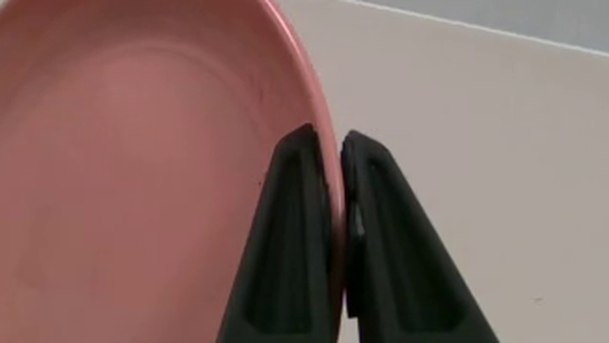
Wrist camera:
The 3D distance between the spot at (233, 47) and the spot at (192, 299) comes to 6 cm.
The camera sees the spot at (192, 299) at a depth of 15 cm.
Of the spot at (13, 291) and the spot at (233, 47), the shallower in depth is the spot at (233, 47).
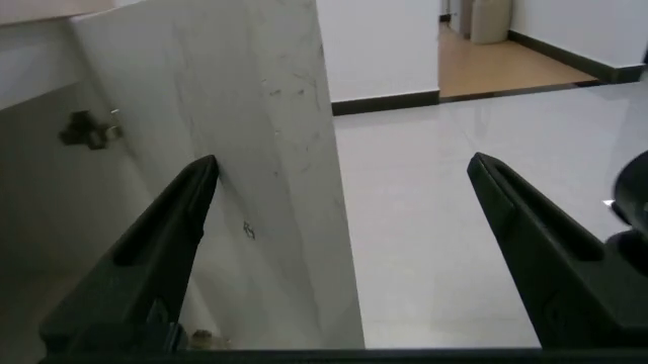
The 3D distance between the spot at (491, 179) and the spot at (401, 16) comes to 151 cm.
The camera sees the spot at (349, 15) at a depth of 139 cm.
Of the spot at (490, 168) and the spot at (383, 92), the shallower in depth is the spot at (490, 168).
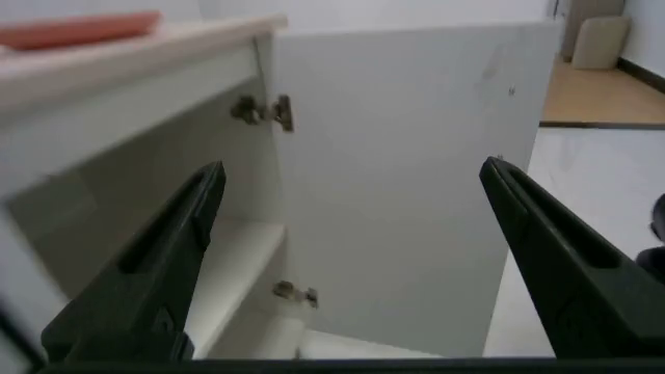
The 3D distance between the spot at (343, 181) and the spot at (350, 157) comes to 5 cm.
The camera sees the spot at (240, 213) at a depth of 71 cm.
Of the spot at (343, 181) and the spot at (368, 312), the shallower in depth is the spot at (343, 181).
